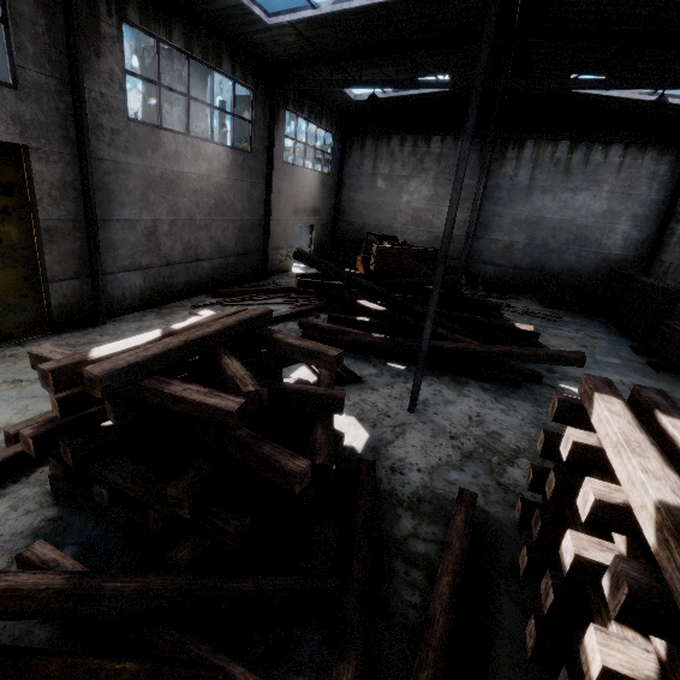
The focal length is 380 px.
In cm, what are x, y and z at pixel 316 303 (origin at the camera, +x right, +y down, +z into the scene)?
(-84, -127, 1338)

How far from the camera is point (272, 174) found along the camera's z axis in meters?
15.2

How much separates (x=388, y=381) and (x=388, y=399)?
2.71 ft

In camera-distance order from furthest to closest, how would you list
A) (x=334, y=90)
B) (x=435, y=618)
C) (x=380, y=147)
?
(x=380, y=147) → (x=334, y=90) → (x=435, y=618)

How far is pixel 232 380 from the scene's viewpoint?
3.93 m

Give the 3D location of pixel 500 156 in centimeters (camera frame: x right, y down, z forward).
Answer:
(790, -907, 1946)

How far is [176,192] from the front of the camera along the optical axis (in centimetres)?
1102

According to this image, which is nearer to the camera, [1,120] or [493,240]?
[1,120]

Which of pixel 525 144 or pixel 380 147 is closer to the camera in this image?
pixel 525 144

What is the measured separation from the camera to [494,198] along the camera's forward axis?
2006cm

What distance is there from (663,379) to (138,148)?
48.7 feet

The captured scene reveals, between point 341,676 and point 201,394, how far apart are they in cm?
250

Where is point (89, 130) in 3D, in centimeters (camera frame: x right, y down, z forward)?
(-556, -464, 828)

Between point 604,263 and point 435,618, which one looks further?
point 604,263

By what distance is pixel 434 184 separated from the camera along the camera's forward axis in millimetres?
20812

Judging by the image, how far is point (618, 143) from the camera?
17853 mm

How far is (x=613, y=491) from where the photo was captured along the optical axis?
272 centimetres

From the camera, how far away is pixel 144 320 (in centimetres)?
1007

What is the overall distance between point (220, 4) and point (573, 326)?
15.3 m

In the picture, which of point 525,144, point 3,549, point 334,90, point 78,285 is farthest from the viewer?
point 525,144

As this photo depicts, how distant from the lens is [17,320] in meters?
7.89

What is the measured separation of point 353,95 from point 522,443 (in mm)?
17387

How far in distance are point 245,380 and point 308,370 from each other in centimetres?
441
